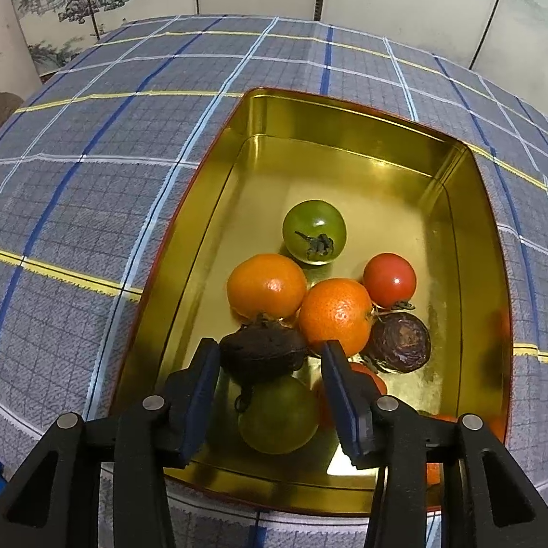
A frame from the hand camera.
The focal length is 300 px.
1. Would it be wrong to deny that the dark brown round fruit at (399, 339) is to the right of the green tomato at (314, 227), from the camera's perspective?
Yes
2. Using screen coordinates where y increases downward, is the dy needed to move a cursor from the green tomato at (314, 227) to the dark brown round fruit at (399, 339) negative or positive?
Positive
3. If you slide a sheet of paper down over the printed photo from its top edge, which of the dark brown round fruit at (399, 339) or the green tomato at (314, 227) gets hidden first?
The green tomato
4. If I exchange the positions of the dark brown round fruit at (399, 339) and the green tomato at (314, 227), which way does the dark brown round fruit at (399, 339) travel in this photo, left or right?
Left
